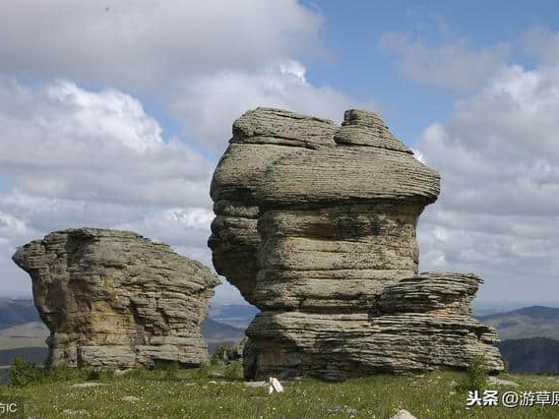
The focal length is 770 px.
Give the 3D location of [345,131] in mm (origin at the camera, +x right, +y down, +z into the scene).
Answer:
(4114, -4845, 47687)

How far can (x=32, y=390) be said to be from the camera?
3678cm

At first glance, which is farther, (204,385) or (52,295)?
(52,295)

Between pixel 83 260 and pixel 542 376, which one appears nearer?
pixel 542 376

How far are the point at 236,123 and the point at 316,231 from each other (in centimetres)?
1323

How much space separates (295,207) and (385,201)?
5.09m

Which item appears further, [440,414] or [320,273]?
[320,273]

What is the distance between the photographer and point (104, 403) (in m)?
28.8

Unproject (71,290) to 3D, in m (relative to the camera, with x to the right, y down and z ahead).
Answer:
(-15.94, 6.22, 59.00)

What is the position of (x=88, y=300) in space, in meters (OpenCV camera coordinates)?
(-14.54, 6.91, 58.50)

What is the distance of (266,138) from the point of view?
53187mm

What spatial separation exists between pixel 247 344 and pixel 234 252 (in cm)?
875

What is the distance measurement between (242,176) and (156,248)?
507 inches

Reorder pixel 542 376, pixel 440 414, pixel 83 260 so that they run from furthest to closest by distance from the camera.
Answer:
pixel 83 260 → pixel 542 376 → pixel 440 414

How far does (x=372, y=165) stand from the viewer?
44.1 m

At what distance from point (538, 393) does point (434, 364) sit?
987cm

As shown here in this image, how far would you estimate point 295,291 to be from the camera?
42781 mm

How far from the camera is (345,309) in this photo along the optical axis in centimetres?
4263

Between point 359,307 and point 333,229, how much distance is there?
4709 millimetres

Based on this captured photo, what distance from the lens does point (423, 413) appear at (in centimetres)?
2564

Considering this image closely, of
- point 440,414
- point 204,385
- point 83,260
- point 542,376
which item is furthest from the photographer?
point 83,260

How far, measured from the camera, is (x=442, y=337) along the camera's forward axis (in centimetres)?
3850

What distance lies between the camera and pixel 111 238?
6066cm
